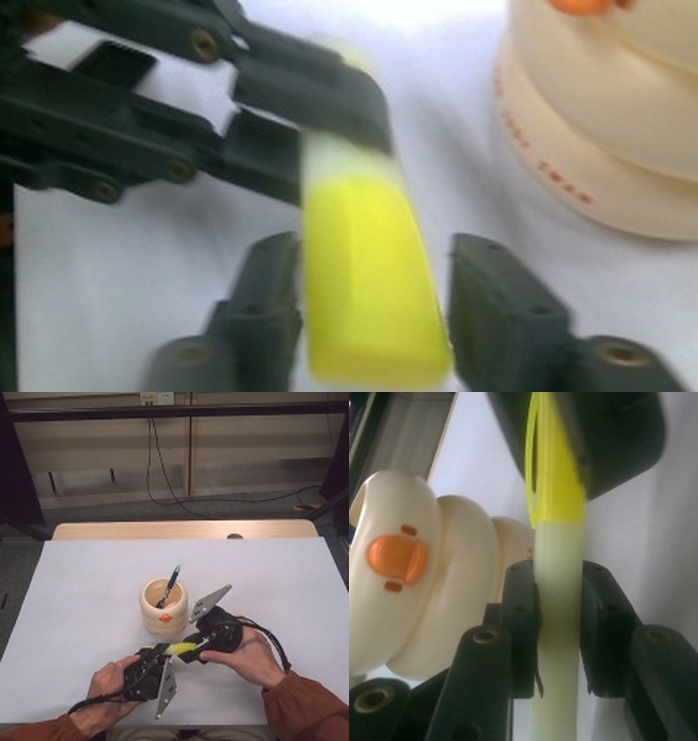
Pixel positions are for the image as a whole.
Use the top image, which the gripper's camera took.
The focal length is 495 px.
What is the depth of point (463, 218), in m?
0.16
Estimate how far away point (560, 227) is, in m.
0.16
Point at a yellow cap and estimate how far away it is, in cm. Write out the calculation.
Location: (372, 277)
Opposite edges: (304, 273), (430, 264)
Size in the image = √((430 - 304)² + (273 - 264)²) = 126 px
Actual size ≈ 2.2 cm
Depth = focal length × actual size / size in the image = 495 × 2.2 / 126 = 8.6 cm
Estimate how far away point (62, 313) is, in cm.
17.5
